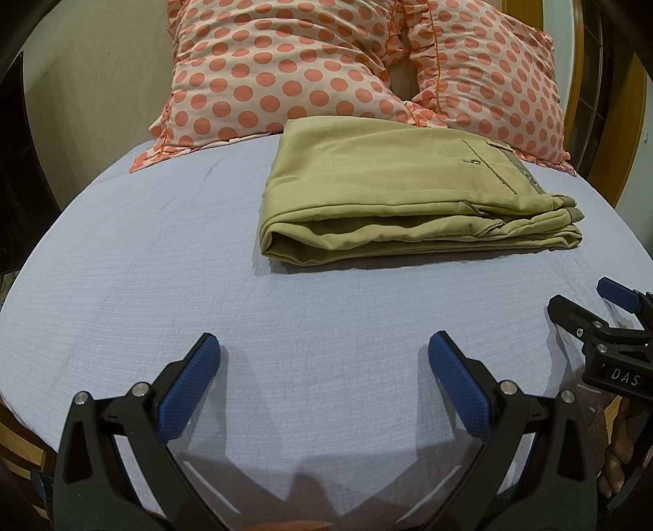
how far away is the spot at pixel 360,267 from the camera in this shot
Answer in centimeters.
roughly 15 centimeters

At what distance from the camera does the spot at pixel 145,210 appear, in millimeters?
roughly 206 millimeters

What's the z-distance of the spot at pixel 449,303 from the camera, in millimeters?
roughly 133 millimeters

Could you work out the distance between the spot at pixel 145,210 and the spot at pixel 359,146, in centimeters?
roughly 23 centimeters

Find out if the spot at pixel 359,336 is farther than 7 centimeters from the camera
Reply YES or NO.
YES

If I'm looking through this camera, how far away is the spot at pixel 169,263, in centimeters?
roughly 16 centimeters

